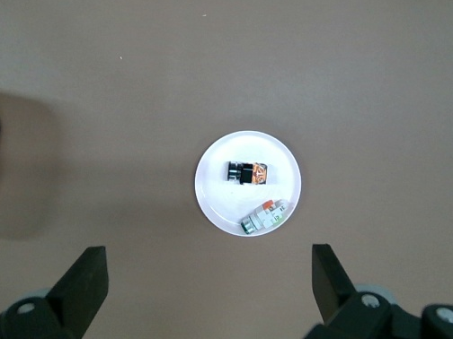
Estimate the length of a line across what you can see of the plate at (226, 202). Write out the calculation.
Real size ≈ 18.4 cm
Edges: (195, 183), (300, 183)
Size in the image = 300 − 195 = 105 px
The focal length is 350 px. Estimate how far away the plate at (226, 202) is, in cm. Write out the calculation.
Distance = focal length × real size ÷ size in the image = 350 × 18.4 ÷ 105 = 61.3 cm
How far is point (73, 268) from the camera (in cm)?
12.8
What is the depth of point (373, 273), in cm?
61.8
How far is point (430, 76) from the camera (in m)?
0.62
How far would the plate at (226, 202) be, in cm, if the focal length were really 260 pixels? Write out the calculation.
Distance = focal length × real size ÷ size in the image = 260 × 18.4 ÷ 105 = 45.6 cm
